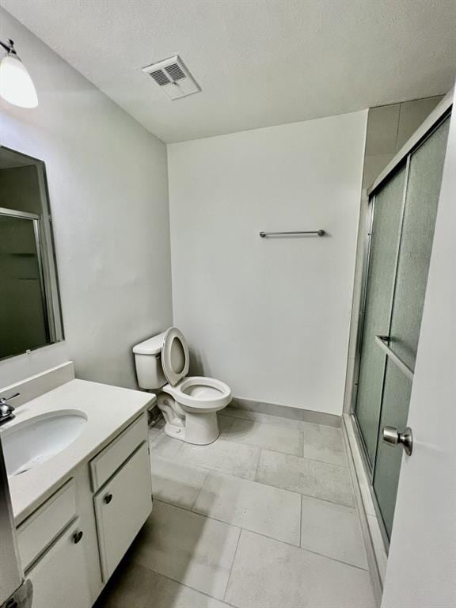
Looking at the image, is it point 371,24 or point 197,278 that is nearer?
point 371,24

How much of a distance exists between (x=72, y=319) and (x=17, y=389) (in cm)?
42

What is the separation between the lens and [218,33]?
1.17 meters

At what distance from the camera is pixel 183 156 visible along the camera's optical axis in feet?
7.14

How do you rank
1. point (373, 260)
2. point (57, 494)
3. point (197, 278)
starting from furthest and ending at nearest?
point (197, 278)
point (373, 260)
point (57, 494)

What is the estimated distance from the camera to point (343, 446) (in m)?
1.93

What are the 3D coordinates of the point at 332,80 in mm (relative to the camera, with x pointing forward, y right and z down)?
(1458, 596, -1280)

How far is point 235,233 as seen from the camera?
2.14 metres

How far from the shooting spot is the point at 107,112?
62.3 inches

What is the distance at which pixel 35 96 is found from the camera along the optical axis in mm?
1023

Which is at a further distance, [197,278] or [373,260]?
[197,278]

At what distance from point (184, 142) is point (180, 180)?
11.6 inches

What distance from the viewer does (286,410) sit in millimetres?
2240

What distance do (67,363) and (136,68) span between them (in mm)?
1606

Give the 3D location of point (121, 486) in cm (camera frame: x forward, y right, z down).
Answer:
(103, -43, 74)

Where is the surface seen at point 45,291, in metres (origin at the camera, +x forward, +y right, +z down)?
(1.26, -0.90, -0.06)

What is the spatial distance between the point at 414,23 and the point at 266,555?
8.21 feet

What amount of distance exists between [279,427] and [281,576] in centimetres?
106

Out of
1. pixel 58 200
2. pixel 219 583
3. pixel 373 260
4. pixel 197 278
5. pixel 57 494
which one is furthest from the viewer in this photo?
pixel 197 278

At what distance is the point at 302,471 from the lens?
1.69 meters

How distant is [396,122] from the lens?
1686 millimetres

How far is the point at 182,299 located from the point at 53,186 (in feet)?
4.35
